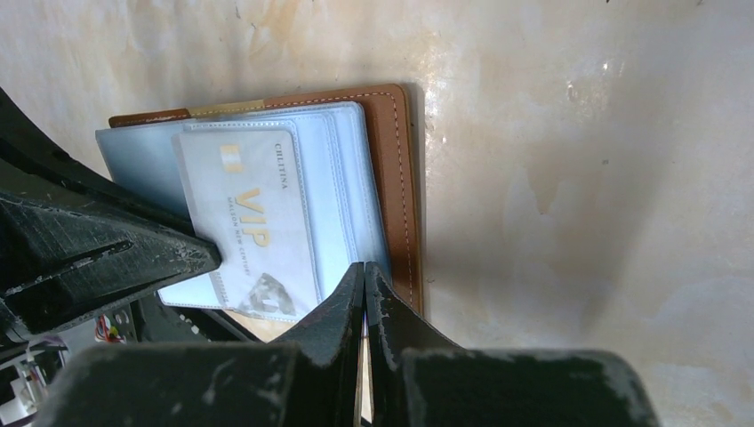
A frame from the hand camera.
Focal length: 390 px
I need to line up with the thin silvery rectangular credit card near (x=236, y=164). How far sideways? (Unit: meters) Positive means right.

-0.052

How much more must the gripper move forward for its fingers to be level with the thin silvery rectangular credit card near (x=236, y=164)? (Unit: meters)

0.034

